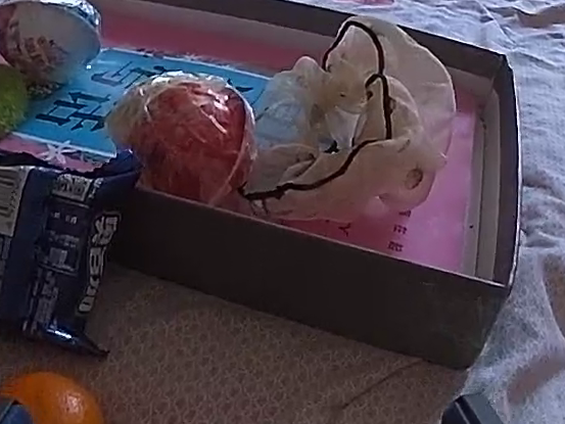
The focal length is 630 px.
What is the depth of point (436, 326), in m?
0.198
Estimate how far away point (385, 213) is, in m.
0.255
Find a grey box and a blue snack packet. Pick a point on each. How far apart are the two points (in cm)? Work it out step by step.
Grey box: pixel (309, 284), depth ≈ 20.5 cm
Blue snack packet: pixel (35, 253), depth ≈ 18.9 cm
Difference across the image ≈ 8.7 cm
Depth difference = 20.5 - 18.9 = 1.6 cm
Straight-line distance = sqrt(difference across the image^2 + depth difference^2) = sqrt(8.7^2 + 1.6^2) = 8.8 cm
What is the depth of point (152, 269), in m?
0.225
